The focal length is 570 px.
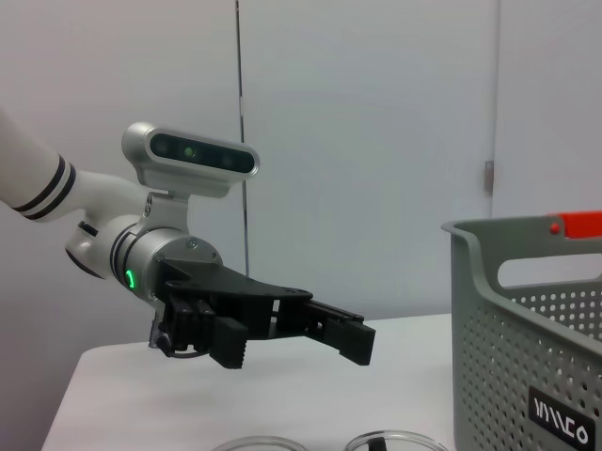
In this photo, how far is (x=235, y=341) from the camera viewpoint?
0.30 meters

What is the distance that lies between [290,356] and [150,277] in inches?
12.83

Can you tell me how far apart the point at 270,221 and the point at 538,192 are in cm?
38.1

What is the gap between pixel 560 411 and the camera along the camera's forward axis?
32.7 centimetres

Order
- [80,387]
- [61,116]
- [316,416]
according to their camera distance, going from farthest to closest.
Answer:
[61,116]
[80,387]
[316,416]

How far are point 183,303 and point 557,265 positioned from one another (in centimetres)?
65.5

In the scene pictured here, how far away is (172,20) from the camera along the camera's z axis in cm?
73.7

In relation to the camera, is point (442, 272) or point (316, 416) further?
point (442, 272)

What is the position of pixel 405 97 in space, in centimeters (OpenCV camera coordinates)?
(14.0, -18.7, 80.9)

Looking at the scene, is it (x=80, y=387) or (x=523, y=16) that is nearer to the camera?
(x=80, y=387)

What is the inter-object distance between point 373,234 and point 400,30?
287 mm

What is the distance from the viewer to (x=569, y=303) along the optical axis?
1.688ft

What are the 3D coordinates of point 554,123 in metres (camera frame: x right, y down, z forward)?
(0.338, -0.144, 0.786)

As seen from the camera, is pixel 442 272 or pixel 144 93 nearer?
pixel 144 93

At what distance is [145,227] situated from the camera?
17.27 inches

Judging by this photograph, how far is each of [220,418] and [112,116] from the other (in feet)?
1.37

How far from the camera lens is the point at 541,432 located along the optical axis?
0.34 meters

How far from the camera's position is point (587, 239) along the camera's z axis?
1.676 ft

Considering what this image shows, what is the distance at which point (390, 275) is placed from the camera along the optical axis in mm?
854

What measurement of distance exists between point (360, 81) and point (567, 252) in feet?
1.30

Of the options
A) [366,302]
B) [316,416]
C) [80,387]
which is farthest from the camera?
[366,302]

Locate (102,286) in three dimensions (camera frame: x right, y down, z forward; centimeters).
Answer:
(-27.7, 7.8, 78.0)

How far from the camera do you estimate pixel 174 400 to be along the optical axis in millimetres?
588
